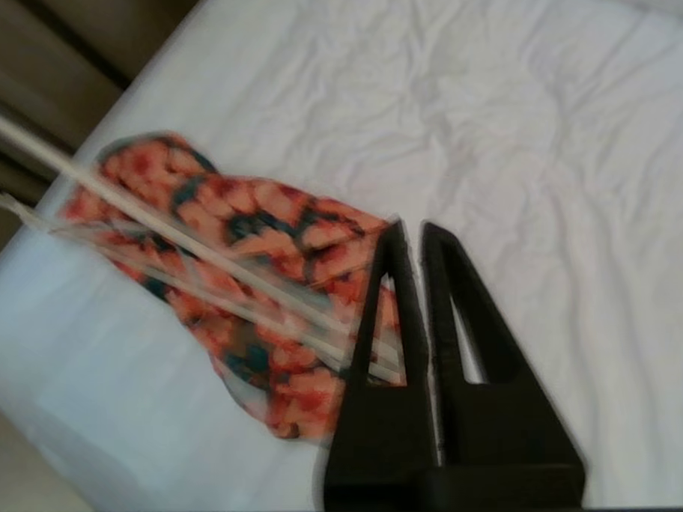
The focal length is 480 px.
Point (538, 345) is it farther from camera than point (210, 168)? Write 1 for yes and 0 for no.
0
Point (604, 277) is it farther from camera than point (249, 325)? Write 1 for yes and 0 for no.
0
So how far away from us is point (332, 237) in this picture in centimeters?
65.7 cm
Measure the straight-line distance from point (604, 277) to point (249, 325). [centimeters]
47.3 cm
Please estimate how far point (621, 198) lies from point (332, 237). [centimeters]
39.0 cm
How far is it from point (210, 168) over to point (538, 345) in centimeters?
55.0 cm
